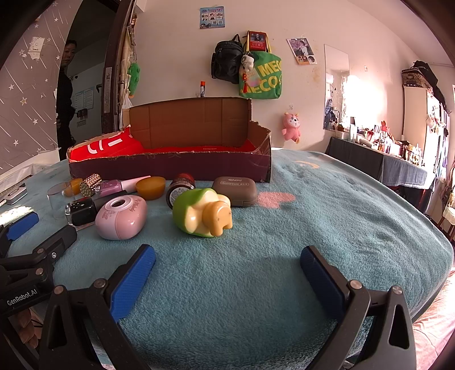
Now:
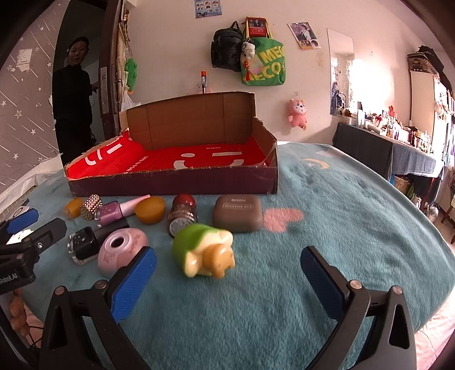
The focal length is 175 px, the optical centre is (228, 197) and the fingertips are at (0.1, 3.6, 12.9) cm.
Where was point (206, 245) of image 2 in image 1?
[206, 201]
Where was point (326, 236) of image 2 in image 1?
[318, 213]
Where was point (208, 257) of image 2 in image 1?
[208, 212]
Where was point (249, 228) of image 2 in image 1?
[245, 202]
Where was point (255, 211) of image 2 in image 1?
[250, 187]
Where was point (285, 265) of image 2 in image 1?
[280, 231]
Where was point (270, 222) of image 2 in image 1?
[264, 201]
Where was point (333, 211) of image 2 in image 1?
[323, 197]
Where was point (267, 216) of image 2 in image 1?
[261, 196]
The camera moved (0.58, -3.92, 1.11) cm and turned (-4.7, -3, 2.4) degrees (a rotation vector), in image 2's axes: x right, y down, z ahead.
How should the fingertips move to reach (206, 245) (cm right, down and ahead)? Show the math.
Same point in image 1: (206, 201)
Lens distortion: small
Without the rotation = (206, 201) rotated by (4.7, 3, -2.4) degrees = (215, 187)
Parallax in y = 187 − 245 = -58 px
Pixels from centre = 187 − 197 = -10 px
Depth = (focal length × move down − pixels from centre × move ahead) / parallax = (175 × (-3.92) − (-10) × 1.11) / (-58) = (-686 − (-11.1)) / (-58) = -674.9 / (-58) = 11.6 cm
Right of the camera = (x − centre x) × depth / focal length = (206 − 228) × 11.6 / 175 = -1.5 cm
Down from the camera = (y − centre y) × depth / focal length = (245 − 197) × 11.6 / 175 = 3.2 cm
From the fingertips = (right, down, depth) − fingertips = (-1.5, 3.2, 11.6) − (0.1, 3.6, 12.9) = (-1.6, -0.4, -1.3) cm
If I closed now, would that point be between the fingertips? yes
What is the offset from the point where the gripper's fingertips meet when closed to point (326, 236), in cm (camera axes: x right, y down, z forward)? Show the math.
Same point in image 1: (318, 213)
Lens distortion: too large to triangulate
Depth by eye ≈ 14.9 cm
Right of the camera ≈ 9.7 cm
Down from the camera ≈ 3.8 cm
From the fingertips = (right, down, depth) − fingertips = (9.7, 3.8, 14.9) − (0.1, 3.6, 12.9) = (9.6, 0.2, 2.0) cm
If I closed now, would that point be between the fingertips? no
